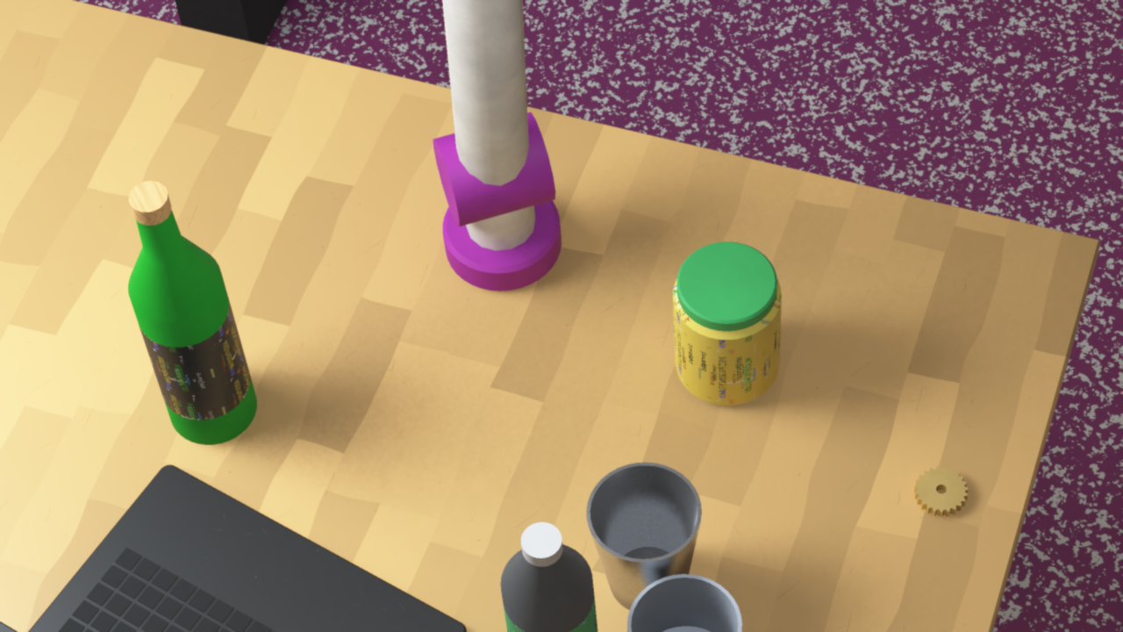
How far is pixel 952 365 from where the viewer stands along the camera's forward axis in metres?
2.23

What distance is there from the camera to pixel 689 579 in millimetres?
2030

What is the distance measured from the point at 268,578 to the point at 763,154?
125.4cm

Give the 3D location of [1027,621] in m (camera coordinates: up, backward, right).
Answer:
(-0.332, -2.827, 0.506)

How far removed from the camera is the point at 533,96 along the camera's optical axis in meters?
3.28

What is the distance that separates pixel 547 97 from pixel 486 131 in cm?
117.2

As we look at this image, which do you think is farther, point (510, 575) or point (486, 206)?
point (486, 206)

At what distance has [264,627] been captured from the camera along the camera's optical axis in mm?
2105

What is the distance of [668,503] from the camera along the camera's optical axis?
82.09 inches

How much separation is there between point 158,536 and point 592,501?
379 mm

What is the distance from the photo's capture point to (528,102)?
129.02 inches

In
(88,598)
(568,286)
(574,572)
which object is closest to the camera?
(574,572)

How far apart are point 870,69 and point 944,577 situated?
1.28 metres

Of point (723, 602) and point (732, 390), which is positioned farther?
point (732, 390)

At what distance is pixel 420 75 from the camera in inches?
130.38

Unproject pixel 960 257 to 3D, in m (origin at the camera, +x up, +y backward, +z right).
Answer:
(0.051, -2.289, 0.350)

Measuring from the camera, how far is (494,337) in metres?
2.27
